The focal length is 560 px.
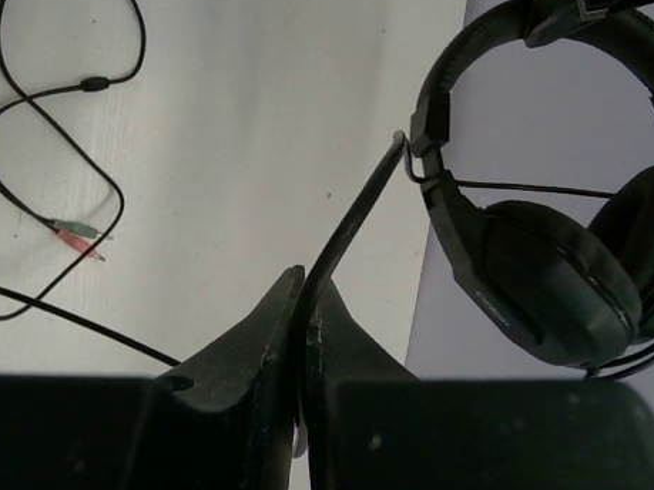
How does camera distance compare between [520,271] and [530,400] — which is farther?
[520,271]

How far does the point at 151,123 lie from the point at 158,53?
0.058 m

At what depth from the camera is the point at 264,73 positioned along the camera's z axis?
535 millimetres

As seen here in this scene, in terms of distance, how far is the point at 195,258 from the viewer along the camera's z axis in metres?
0.522

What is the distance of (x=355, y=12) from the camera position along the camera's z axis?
607 millimetres

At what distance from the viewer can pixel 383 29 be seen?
0.647 meters

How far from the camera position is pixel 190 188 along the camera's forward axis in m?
0.502

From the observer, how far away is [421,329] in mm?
814

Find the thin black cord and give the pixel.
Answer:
(362, 200)

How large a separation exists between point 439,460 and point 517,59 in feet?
2.542

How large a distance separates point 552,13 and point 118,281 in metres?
0.381

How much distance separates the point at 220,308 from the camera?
55.5 centimetres

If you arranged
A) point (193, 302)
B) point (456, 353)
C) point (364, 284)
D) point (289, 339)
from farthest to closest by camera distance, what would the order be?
1. point (456, 353)
2. point (364, 284)
3. point (193, 302)
4. point (289, 339)

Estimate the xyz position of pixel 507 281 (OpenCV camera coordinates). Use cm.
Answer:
(8.3, 1.6, 25.5)

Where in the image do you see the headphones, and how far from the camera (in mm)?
(570,191), 674 mm

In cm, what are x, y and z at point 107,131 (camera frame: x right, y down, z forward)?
(-17.4, -9.0, 43.6)

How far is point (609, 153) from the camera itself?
64.4 cm

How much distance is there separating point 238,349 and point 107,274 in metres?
0.408

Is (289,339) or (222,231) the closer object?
(289,339)
